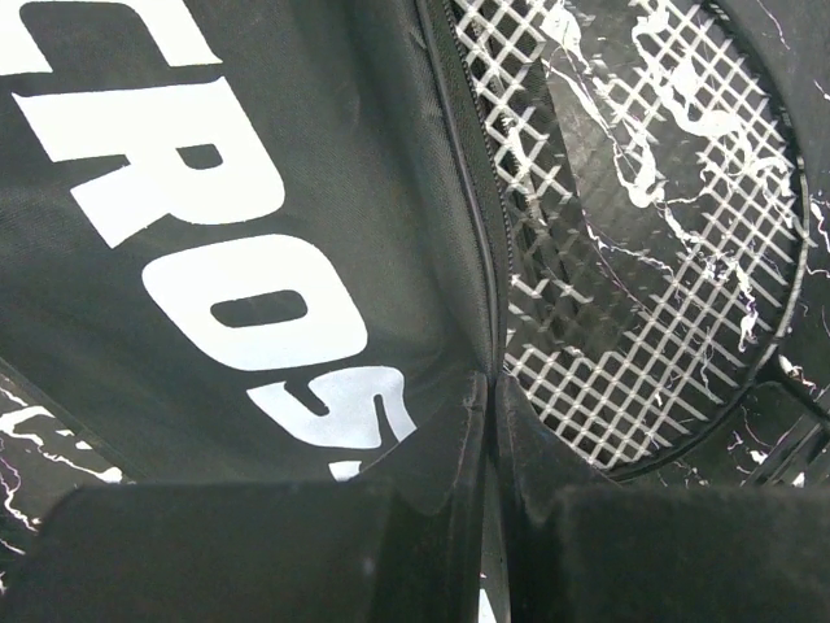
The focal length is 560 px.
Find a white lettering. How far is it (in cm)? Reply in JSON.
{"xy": [208, 275], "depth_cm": 19.3}
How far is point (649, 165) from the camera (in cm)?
25.4
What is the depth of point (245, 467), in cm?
22.2
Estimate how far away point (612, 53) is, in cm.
23.5
